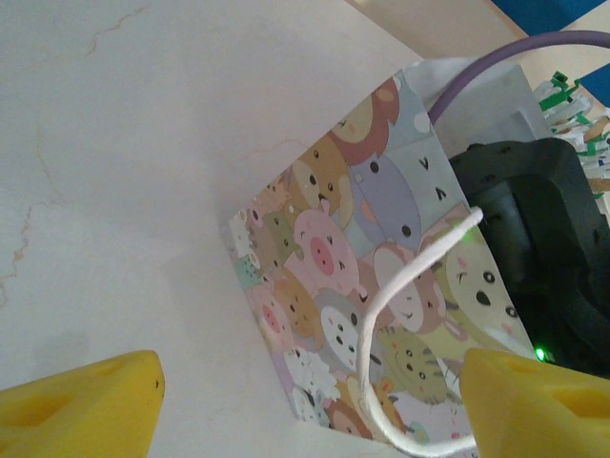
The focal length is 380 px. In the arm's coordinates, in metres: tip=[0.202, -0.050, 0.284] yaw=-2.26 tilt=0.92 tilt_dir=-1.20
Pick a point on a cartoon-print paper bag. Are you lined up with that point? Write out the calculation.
Cartoon-print paper bag: at (372, 195)
Where the gripper would land if it went straight down: (138, 357)
Gap right in the image ≈ 0.068 m
Gap up in the image ≈ 0.079 m
Image right, in the arm's axes = (cos(yaw), sin(yaw)) = (cos(-2.26), sin(-2.26)) = (-0.636, -0.772)
Image up, in the arm's axes = (-sin(yaw), cos(yaw)) = (0.772, -0.636)
Move = gap right * image right + gap up * image up = 0.068 * (-0.636, -0.772) + 0.079 * (0.772, -0.636) = (0.018, -0.103) m
New position = tip + move = (0.202, -0.050) + (0.018, -0.103) = (0.220, -0.153) m
Distance to move = sqrt(0.018^2 + (-0.103)^2) = 0.105 m
Lined up (within 0.02 m)? 0.105 >= 0.02, so no
